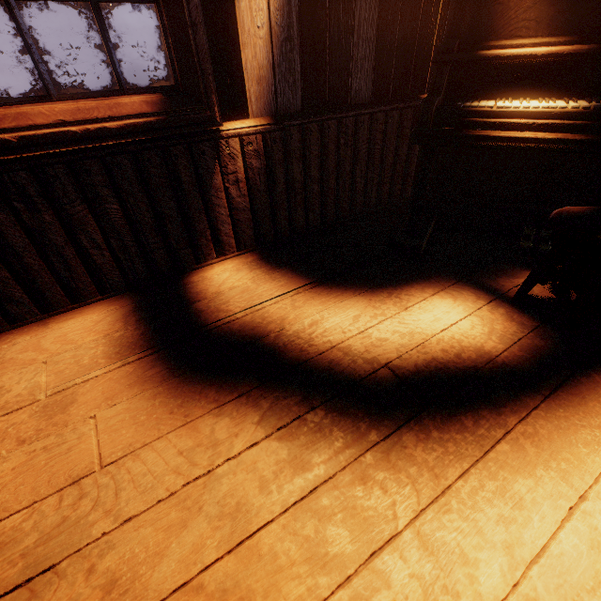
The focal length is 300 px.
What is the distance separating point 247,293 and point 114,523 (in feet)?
4.02

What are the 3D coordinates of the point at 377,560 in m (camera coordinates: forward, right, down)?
(0.87, 0.22, 0.75)

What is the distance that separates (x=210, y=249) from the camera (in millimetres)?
2137

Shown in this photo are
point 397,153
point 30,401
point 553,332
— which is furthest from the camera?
point 397,153

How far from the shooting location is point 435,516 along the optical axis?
0.95 m

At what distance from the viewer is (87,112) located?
1.42 meters

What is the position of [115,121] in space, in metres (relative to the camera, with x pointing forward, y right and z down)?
(1.47, -0.91, -0.88)

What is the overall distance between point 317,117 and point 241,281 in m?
1.23

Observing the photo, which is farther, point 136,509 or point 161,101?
point 161,101

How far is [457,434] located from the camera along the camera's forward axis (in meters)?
1.15

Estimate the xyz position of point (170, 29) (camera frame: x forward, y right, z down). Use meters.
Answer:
(1.44, -0.62, -1.30)

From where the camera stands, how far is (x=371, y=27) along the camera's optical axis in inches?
77.9

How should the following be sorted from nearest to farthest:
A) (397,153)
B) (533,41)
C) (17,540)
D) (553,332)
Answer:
(17,540)
(553,332)
(533,41)
(397,153)

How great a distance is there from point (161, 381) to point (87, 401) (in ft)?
1.03

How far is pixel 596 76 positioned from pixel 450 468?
6.76ft

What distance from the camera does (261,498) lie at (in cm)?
101

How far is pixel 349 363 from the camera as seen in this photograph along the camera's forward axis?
143 cm

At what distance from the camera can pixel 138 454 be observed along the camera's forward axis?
3.74ft

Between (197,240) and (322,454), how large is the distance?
1.57 m

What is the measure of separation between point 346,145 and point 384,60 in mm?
600

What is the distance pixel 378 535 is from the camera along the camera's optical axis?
36.0 inches

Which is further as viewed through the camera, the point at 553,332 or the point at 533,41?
the point at 533,41

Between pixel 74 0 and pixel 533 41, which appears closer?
pixel 74 0
